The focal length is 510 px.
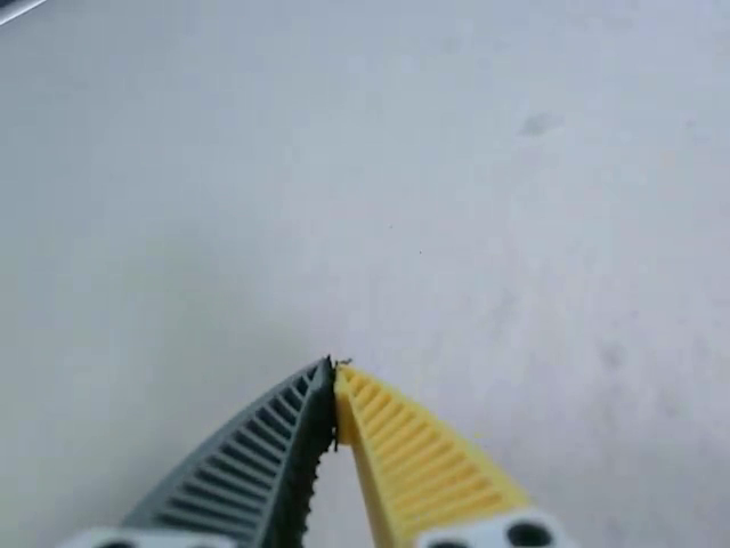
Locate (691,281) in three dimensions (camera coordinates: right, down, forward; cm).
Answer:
(12.7, 0.1, 20.2)

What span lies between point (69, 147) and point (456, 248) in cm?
21.9

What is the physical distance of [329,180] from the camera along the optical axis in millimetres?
250

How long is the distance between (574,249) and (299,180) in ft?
0.427

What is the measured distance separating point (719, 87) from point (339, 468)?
0.259 meters

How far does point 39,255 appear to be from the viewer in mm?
242

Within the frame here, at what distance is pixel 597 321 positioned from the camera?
0.196 meters

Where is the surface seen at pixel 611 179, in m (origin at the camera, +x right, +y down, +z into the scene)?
(0.110, -0.044, 0.233)

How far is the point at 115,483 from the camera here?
181 millimetres

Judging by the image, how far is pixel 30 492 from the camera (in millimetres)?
182

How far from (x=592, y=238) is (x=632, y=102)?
0.090m

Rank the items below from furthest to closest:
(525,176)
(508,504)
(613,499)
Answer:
(525,176), (613,499), (508,504)

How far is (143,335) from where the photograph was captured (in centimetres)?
21.3

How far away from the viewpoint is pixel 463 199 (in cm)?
23.6

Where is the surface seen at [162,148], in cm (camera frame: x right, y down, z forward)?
(-10.9, -6.9, 27.5)

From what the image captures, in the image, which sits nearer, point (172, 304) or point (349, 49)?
point (172, 304)

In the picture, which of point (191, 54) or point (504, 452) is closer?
point (504, 452)

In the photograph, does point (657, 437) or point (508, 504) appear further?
point (657, 437)

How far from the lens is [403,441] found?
0.327 ft

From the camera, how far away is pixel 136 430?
191 mm

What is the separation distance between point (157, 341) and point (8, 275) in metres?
0.088

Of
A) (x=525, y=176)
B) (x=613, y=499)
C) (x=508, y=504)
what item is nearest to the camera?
(x=508, y=504)

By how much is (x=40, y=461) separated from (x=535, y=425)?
17.8cm
